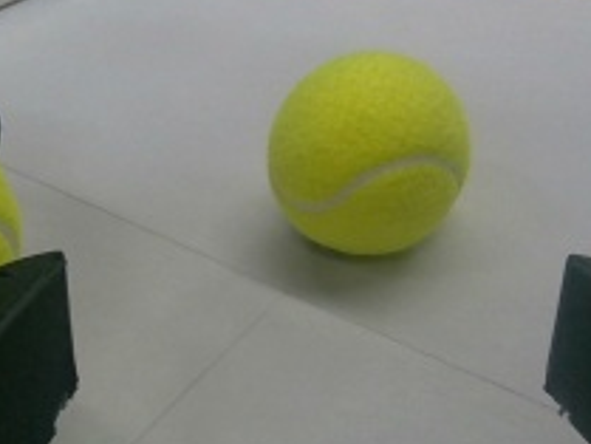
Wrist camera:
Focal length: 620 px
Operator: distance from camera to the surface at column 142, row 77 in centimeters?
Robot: I'd say 36.3 cm.
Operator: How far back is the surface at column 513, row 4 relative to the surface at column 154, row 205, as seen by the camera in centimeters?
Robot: It's 13.4 cm farther away.
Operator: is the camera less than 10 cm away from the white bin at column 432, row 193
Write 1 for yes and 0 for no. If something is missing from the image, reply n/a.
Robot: n/a
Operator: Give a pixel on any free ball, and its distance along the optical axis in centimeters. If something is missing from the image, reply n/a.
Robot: column 371, row 154, 18.1 cm
